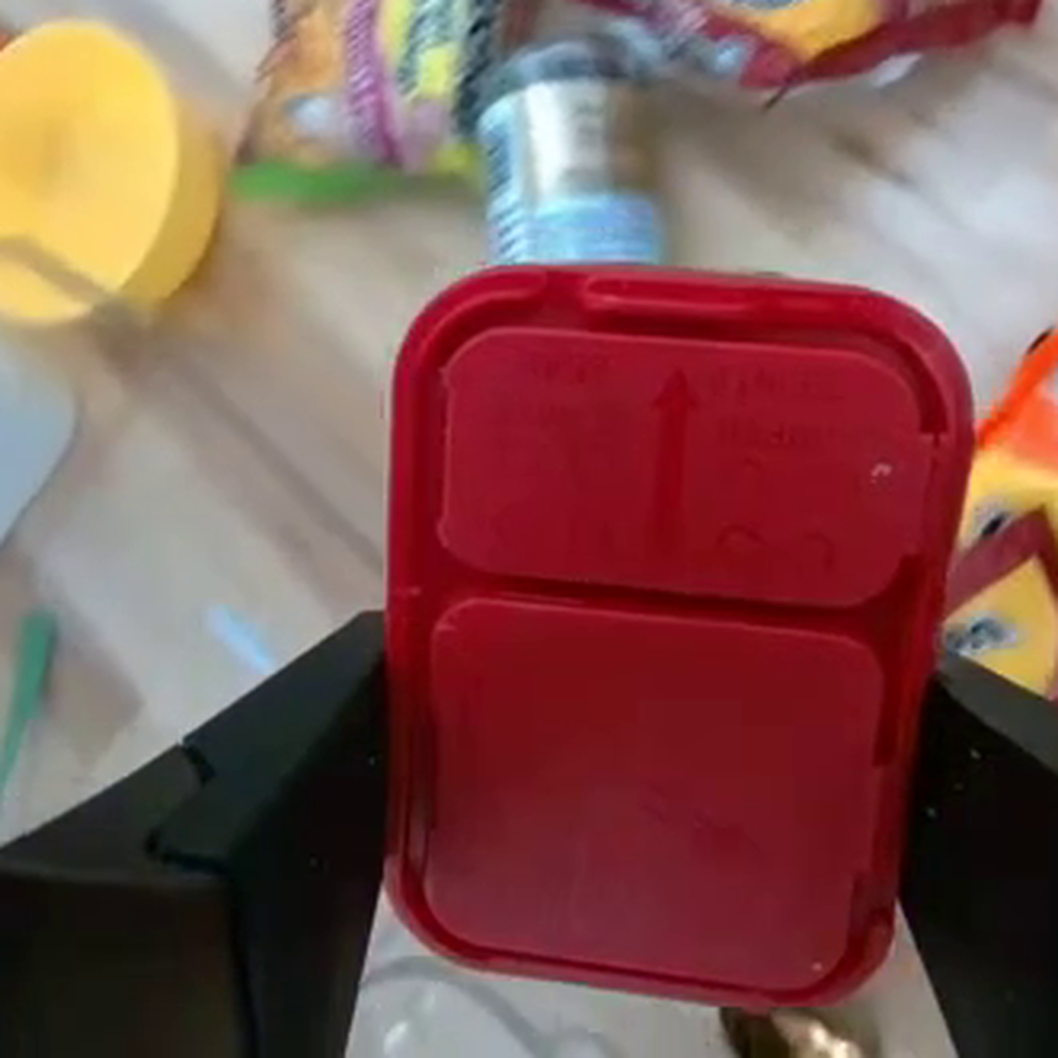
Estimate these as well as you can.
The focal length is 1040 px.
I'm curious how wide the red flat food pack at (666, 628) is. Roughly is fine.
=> The breadth of the red flat food pack at (666, 628) is about 2 inches.
